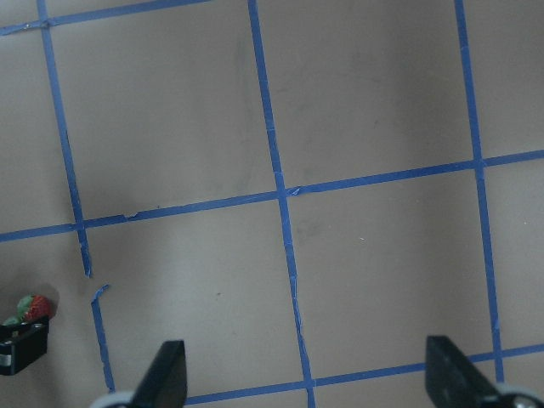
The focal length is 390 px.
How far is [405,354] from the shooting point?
48.5cm

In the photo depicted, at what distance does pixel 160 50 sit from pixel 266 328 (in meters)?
0.351

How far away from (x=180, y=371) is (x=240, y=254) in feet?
1.101

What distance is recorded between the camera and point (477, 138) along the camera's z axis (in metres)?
0.463

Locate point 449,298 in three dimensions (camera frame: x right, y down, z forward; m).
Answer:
(0.214, 0.114, 0.479)

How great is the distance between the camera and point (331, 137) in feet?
1.518

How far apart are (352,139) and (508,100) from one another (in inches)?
7.39

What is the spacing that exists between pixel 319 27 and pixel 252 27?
0.076 meters

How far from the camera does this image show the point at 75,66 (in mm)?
455

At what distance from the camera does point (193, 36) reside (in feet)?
1.484

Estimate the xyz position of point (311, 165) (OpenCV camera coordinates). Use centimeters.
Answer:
(4.5, -4.7, 46.5)

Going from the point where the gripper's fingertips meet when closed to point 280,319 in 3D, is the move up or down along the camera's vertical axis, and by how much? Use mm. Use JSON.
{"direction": "down", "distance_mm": 81}

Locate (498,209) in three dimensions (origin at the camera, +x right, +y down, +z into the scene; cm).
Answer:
(26.9, 0.5, 47.0)

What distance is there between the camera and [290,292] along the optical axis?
0.478 metres

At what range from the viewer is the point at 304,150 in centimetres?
46.4

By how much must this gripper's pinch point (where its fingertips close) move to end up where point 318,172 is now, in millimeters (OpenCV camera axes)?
(41, -96, 306)

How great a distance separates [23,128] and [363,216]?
413mm

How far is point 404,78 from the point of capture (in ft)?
1.499

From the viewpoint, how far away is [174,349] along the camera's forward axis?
5.36 inches

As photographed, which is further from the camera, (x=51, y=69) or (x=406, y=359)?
(x=406, y=359)

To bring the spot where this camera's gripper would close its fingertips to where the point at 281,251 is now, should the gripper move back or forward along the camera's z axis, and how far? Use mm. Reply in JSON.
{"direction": "forward", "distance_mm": 314}

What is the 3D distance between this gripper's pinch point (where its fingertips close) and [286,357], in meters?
0.350

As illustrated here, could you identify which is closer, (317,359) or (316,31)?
(316,31)

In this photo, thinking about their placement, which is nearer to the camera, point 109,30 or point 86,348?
point 109,30

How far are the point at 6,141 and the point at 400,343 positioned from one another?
53.1 cm
